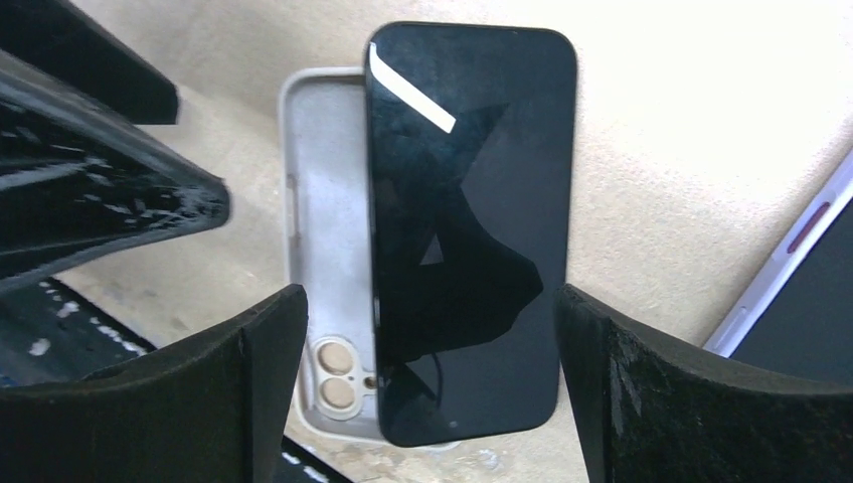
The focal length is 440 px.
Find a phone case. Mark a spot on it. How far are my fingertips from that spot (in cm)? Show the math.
Where the fingertips would meet: pixel (429, 293), depth: about 15.0 cm
Phone case: pixel (321, 100), depth: about 16.8 cm
Forward = object depth - fingertip depth = 16.8 - 15.0 = 1.8 cm
Right of the fingertips: about -4.2 cm
Down from the fingertips: about -7.2 cm
Distance = sqrt(forward^2 + right^2 + down^2) = sqrt(1.8^2 + (-4.2)^2 + (-7.2)^2) = 8.5 cm
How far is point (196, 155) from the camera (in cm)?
18.3
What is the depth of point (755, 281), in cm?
15.0
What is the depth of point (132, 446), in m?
0.063
